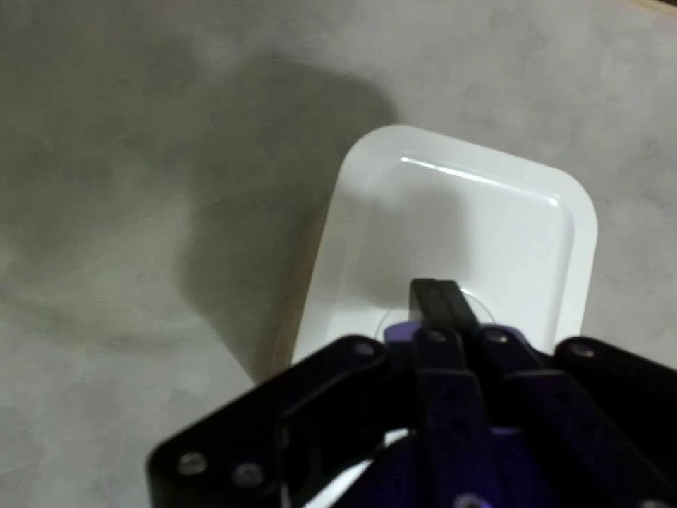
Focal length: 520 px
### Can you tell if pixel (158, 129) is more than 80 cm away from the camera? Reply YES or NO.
NO

